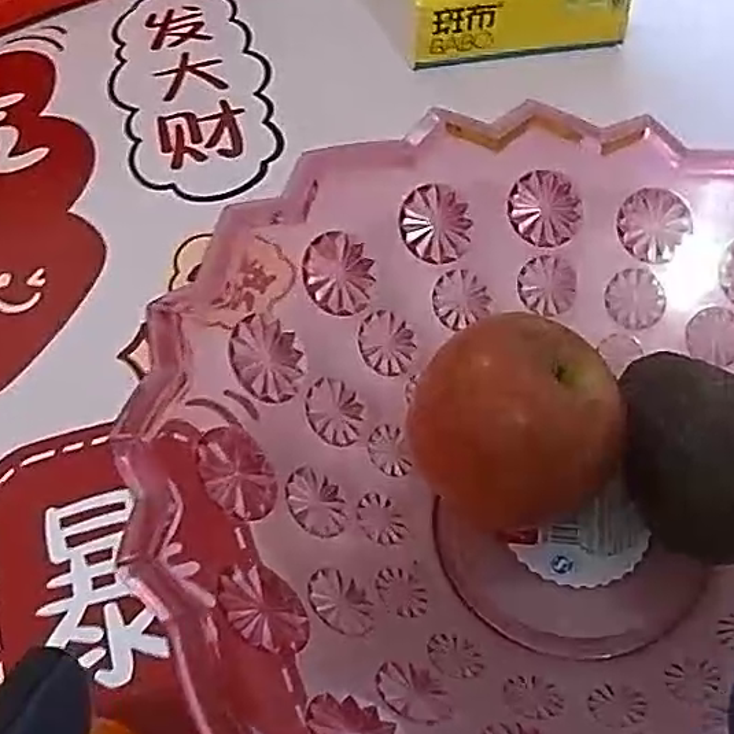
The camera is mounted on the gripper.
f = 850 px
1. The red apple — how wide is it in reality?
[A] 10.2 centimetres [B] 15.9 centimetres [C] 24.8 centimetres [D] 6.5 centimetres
D
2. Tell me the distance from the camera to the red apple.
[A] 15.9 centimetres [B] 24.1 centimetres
B
